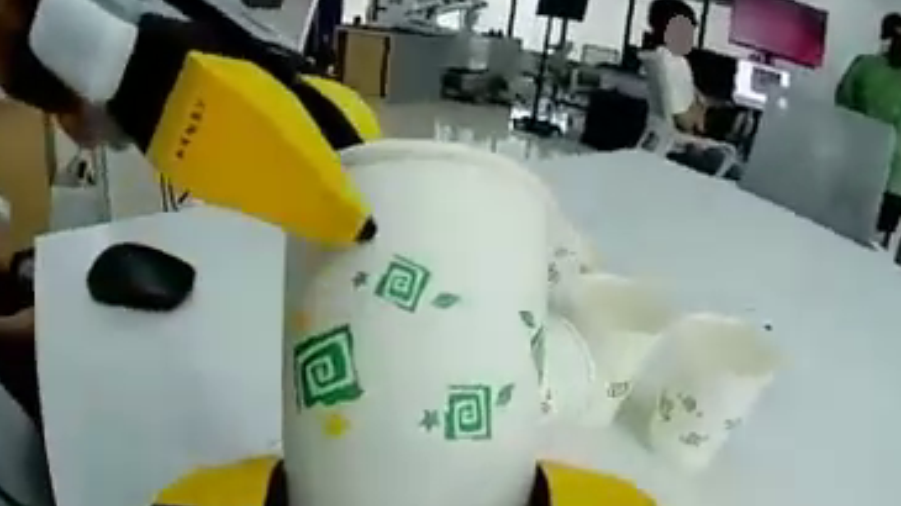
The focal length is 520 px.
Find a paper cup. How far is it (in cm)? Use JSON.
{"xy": [413, 327], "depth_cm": 9.6}
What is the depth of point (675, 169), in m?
1.05
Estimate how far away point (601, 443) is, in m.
0.30
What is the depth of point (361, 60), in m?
5.01
